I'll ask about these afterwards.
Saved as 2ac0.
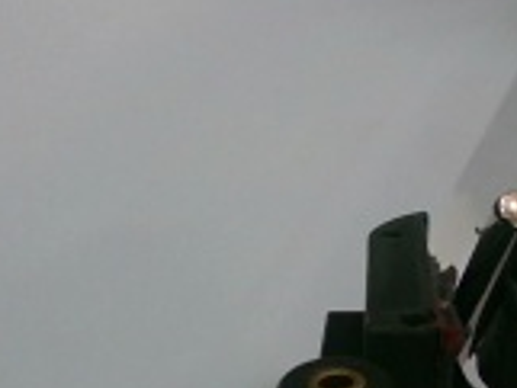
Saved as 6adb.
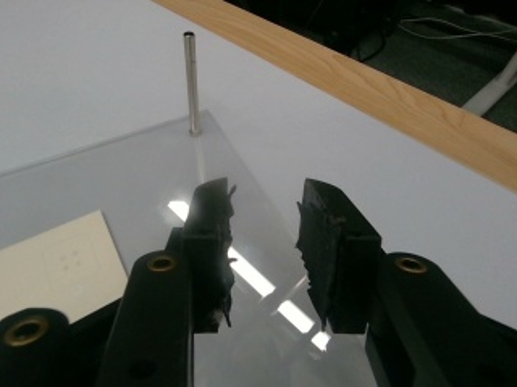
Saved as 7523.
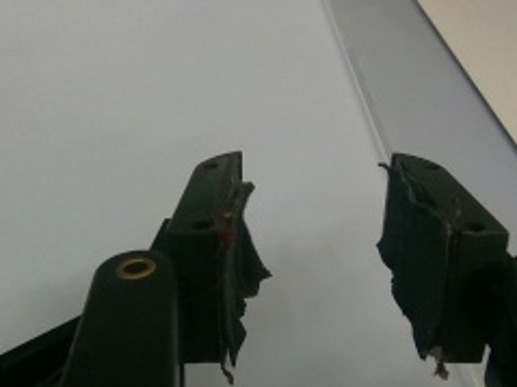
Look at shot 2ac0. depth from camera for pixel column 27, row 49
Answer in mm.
The distance from the camera to pixel column 27, row 49 comes out to 283 millimetres.

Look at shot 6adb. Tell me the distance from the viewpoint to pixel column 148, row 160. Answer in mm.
By my estimate, pixel column 148, row 160 is 215 millimetres from the camera.

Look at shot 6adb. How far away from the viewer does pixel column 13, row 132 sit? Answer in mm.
The scene depth at pixel column 13, row 132 is 225 millimetres.

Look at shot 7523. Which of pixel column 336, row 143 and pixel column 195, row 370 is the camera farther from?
Of pixel column 336, row 143 and pixel column 195, row 370, the more remote from the camera is pixel column 336, row 143.

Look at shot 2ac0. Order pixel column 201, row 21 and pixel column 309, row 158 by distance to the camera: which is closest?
Checking pixel column 201, row 21 against pixel column 309, row 158, the one with less depth is pixel column 309, row 158.

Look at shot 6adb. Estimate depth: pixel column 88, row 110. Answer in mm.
The z-distance from the camera to pixel column 88, row 110 is 243 millimetres.

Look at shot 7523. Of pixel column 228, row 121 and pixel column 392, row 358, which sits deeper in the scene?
When pixel column 228, row 121 and pixel column 392, row 358 are compared by camera distance, the farther is pixel column 228, row 121.

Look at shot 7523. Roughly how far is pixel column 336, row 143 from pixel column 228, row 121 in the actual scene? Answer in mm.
Pixel column 228, row 121 lies at a distance from pixel column 336, row 143 of about 48 millimetres.

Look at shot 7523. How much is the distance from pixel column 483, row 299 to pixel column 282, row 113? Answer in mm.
The Euclidean distance from pixel column 483, row 299 to pixel column 282, row 113 measures 146 millimetres.

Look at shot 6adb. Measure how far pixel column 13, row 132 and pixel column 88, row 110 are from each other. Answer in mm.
The estimated distance from pixel column 88, row 110 to pixel column 13, row 132 is 51 millimetres.

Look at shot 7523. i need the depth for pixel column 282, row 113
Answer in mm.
The camera sees pixel column 282, row 113 at a depth of 209 millimetres.

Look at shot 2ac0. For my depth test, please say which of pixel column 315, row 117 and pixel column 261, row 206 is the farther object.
When pixel column 315, row 117 and pixel column 261, row 206 are compared by camera distance, the farther is pixel column 315, row 117.

